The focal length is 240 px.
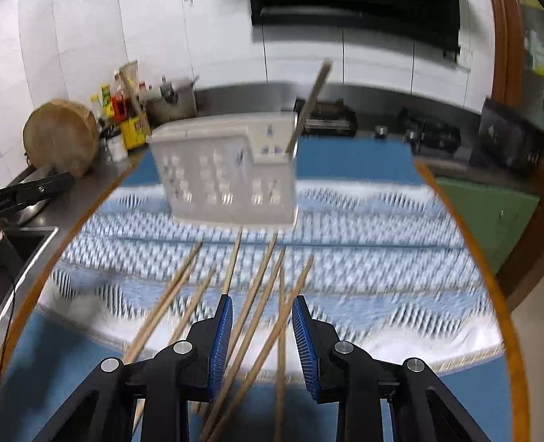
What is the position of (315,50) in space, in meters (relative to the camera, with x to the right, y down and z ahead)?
(0.188, -0.720, 0.836)

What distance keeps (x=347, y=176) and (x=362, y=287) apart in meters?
0.253

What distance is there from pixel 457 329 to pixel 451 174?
1.823 ft

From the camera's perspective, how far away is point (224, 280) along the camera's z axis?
0.275 m

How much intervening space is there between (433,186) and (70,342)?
0.678 m

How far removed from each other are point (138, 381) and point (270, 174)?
257 millimetres

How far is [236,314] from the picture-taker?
0.802ft

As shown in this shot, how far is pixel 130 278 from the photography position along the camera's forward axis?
0.286m

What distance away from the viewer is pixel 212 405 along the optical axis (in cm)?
16.7

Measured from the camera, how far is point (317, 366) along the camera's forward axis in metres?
0.071

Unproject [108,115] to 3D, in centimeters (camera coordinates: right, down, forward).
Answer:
(-60.2, -41.5, 70.4)

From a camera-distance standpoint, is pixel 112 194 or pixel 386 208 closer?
pixel 386 208

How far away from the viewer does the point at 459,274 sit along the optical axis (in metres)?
0.256

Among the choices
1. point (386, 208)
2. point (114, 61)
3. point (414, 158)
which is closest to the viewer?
point (386, 208)

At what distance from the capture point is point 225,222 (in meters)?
0.344

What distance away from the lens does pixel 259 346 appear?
0.709 feet

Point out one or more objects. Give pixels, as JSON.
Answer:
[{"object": "sink", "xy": [29, 241]}]

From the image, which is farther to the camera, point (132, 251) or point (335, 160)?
point (335, 160)
